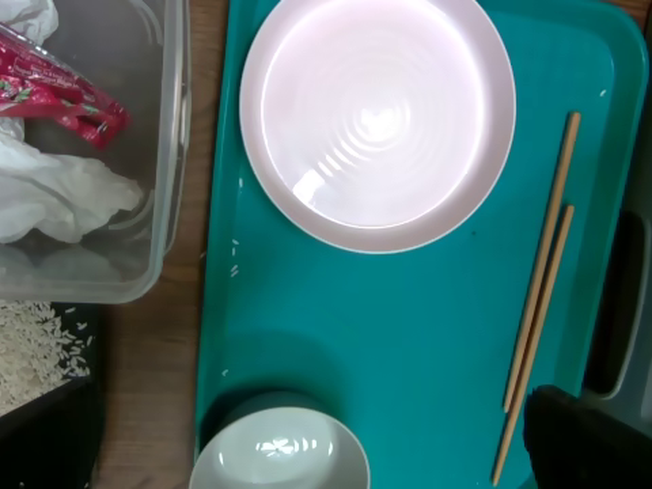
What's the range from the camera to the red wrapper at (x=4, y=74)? Looks like 21.2 centimeters.
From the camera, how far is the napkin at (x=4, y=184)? 23.8 centimeters from the camera.
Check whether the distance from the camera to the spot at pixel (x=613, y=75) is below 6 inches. No
